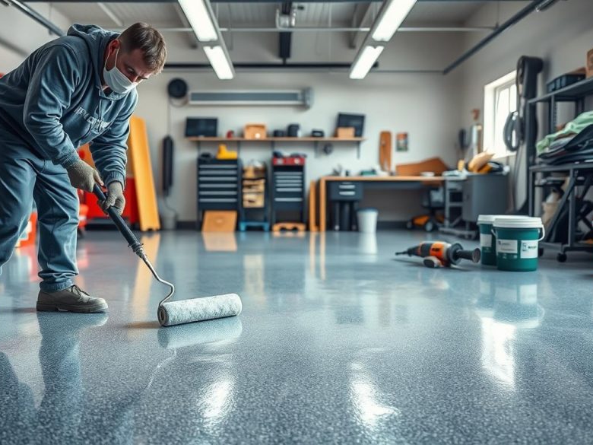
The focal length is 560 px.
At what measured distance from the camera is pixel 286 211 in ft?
30.2

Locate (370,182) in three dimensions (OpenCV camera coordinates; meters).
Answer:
(1.14, -0.62, 8.68)

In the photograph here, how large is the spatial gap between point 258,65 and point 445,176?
136 inches

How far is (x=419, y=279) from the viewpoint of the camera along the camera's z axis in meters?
3.30

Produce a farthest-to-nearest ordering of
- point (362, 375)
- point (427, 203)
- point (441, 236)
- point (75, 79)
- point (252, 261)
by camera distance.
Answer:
1. point (427, 203)
2. point (441, 236)
3. point (252, 261)
4. point (75, 79)
5. point (362, 375)

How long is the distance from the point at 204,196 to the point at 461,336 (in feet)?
23.4

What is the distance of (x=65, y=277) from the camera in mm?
2291

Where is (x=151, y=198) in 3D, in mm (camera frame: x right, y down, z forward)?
(-2251, -377, 8709)

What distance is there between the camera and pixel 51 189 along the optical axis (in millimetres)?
2214

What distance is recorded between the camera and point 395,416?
1189 mm

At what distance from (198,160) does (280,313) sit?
6665 millimetres

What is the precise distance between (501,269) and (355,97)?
597cm

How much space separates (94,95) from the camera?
82.1 inches

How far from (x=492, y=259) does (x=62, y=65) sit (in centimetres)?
303

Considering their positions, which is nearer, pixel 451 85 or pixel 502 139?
pixel 502 139

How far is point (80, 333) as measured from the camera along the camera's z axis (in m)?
1.91

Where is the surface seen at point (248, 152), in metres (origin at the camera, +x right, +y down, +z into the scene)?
(-0.79, -1.14, 9.20)

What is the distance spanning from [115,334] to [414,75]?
819 centimetres

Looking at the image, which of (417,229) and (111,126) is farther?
(417,229)

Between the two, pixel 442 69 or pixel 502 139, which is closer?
pixel 502 139

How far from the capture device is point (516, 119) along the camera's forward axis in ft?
21.0

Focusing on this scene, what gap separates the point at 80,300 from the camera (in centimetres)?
226

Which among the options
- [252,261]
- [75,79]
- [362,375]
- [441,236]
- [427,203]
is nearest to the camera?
[362,375]
